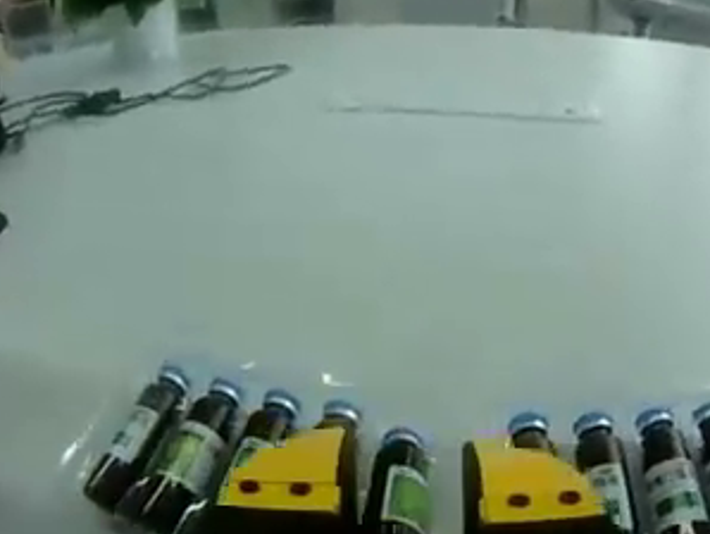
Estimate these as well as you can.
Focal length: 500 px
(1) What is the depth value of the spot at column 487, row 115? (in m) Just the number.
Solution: 0.495
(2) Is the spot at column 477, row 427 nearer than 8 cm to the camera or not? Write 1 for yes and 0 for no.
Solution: 0
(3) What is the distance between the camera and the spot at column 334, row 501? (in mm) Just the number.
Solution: 85
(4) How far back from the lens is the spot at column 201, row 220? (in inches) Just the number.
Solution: 13.8
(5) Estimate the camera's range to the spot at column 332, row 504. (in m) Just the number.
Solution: 0.084
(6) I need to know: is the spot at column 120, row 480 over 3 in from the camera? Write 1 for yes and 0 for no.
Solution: 1
